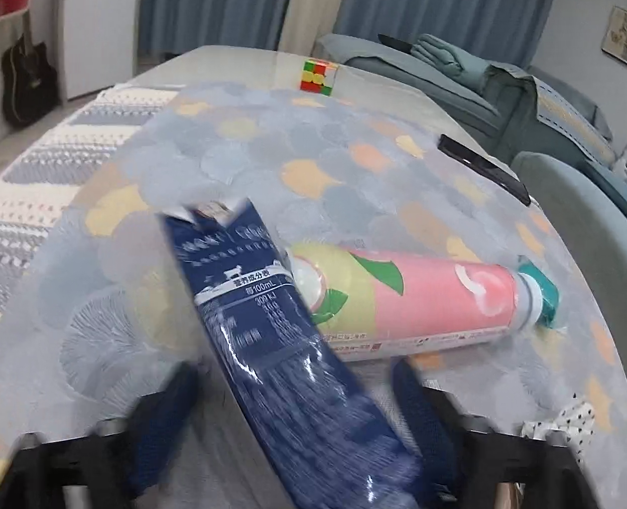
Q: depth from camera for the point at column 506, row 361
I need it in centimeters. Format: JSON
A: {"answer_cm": 16.7}
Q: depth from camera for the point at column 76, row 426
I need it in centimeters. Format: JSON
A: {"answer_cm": 8.4}
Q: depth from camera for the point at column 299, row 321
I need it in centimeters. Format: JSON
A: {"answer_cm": 8.2}
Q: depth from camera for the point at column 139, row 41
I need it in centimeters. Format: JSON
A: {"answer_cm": 145.0}
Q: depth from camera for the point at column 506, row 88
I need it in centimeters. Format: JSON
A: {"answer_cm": 100.9}
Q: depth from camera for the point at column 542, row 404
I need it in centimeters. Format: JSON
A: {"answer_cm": 14.7}
